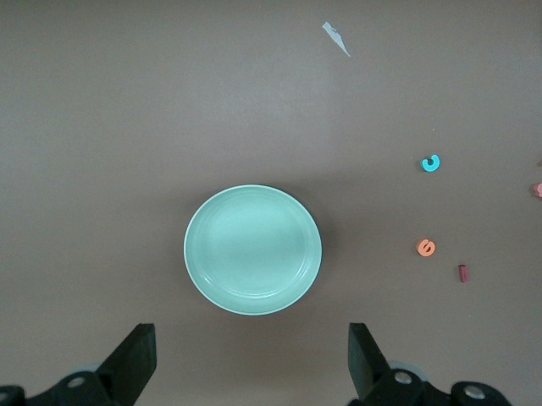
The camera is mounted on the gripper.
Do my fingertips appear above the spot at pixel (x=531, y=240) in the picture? No.
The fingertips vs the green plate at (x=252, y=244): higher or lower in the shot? The fingertips are lower in the shot.
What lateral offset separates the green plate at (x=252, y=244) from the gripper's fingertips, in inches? I'd say 0.8 inches left.
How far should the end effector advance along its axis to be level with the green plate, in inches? 12.8 inches along the approach axis.
